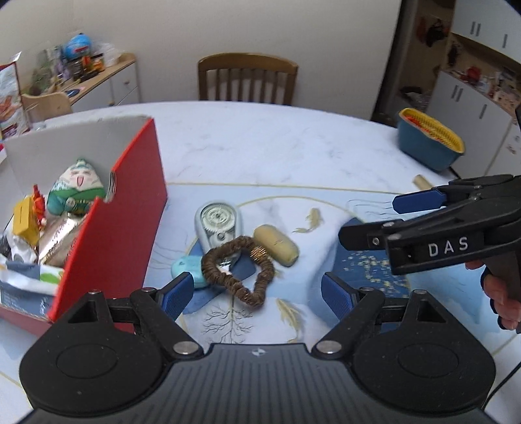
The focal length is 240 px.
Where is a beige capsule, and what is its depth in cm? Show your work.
Pixel: (276, 249)
Edge pixels: (257, 227), (296, 261)
Apparent size = √((296 - 257)² + (261 - 227)²) = 52 px
Actual size ≈ 5.2 cm
Distance = focal length · actual size / apparent size = 240 · 5.2 / 52 = 24.0 cm
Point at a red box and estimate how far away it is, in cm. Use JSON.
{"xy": [130, 208], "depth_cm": 18.2}
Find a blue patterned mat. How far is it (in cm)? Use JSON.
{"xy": [358, 261], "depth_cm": 25.1}
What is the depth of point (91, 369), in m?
0.041
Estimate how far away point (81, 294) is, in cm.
10.7
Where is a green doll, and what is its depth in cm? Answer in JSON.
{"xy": [76, 189], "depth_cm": 21.5}
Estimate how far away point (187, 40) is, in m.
0.866
